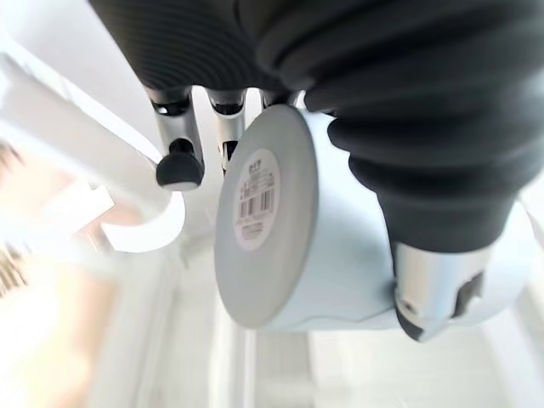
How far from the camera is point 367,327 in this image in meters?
0.094

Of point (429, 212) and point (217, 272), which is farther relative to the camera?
point (217, 272)

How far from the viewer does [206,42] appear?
68mm

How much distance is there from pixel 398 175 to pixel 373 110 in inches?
0.57

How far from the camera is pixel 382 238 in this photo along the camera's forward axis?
76 mm

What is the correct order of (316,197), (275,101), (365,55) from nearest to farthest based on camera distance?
(365,55)
(316,197)
(275,101)

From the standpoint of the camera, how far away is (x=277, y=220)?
0.261 ft

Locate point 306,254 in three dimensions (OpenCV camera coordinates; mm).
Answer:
(8, 9, 69)

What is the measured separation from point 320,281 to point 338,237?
13 mm

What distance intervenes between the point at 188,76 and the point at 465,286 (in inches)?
4.09

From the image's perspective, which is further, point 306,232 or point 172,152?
point 172,152

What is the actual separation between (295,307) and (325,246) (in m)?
0.020

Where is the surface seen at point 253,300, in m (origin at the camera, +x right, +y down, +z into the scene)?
(-0.008, 0.027, 0.087)

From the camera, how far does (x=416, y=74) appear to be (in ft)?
0.139

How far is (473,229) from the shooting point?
5.7 centimetres

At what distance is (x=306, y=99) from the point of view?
0.216 feet

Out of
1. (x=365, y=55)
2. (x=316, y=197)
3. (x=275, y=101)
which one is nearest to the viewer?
(x=365, y=55)

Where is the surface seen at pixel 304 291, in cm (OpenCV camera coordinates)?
(0.8, 2.0, 7.3)

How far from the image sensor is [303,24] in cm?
4.8

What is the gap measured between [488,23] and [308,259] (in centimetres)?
5.4

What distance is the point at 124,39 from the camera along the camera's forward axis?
0.226 feet

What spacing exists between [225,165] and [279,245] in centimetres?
9.1

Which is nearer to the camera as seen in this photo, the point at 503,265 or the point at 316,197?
the point at 316,197
